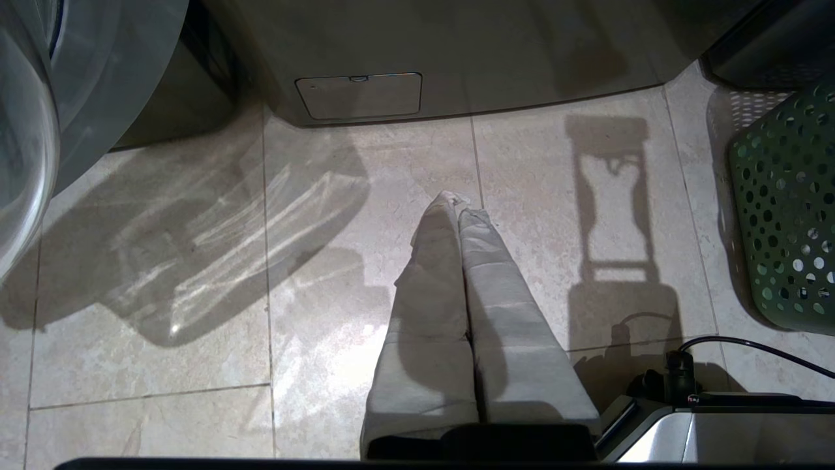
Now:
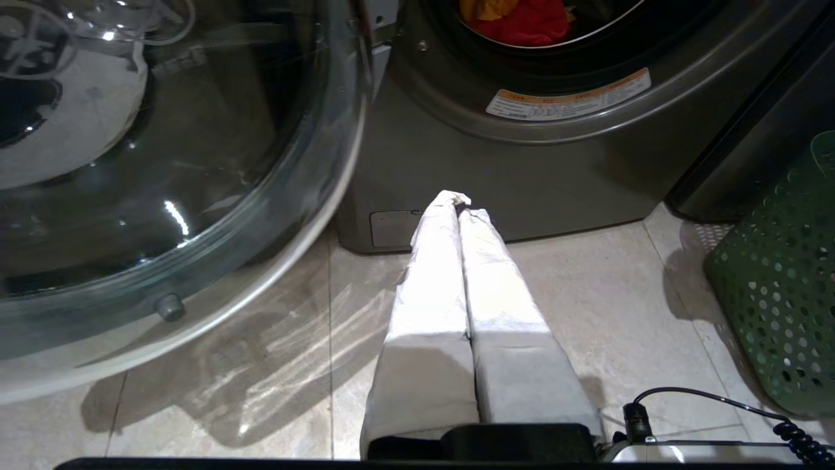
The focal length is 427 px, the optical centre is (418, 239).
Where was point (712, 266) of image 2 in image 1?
[736, 152]
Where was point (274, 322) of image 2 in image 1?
[200, 210]
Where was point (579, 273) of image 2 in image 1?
[570, 155]
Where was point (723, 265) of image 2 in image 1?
[751, 153]
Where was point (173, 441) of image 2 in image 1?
[102, 340]
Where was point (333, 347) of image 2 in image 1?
[269, 241]
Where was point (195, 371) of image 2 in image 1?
[115, 266]
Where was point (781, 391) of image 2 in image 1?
[771, 306]
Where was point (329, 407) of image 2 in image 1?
[266, 307]
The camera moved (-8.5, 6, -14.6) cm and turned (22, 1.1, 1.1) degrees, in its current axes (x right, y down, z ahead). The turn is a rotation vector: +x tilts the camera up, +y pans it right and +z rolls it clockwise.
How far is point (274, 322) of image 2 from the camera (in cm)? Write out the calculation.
In image 1: (200, 210)
Lens distortion: small
Corrected for the turn = (200, 210) rotated by (-22, -1.1, -1.1) degrees = (179, 384)
Parallax in x = 179 - 274 = -95 px
Pixels from centre = 179 - 418 = -239 px
Depth = (focal length * move right - pixels from centre * move ahead) / parallax = (427 * (-8.5) - (-239) * (-14.6)) / (-95) = (-3629.5 - 3489.4) / (-95) = -7118.9 / (-95) = 74.9 cm
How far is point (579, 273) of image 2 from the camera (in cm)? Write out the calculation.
In image 1: (570, 155)
Lens distortion: small
Corrected for the turn = (570, 155) rotated by (-22, -1.1, -1.1) degrees = (560, 318)
Parallax in y = 318 - 273 = 45 px
Pixels from centre = 318 - 239 = 79 px
Depth = (focal length * move down - pixels from centre * move ahead) / parallax = (427 * 6 - 79 * (-14.6)) / 45 = (2562 - (-1153.4)) / 45 = 3715.4 / 45 = 82.6 cm
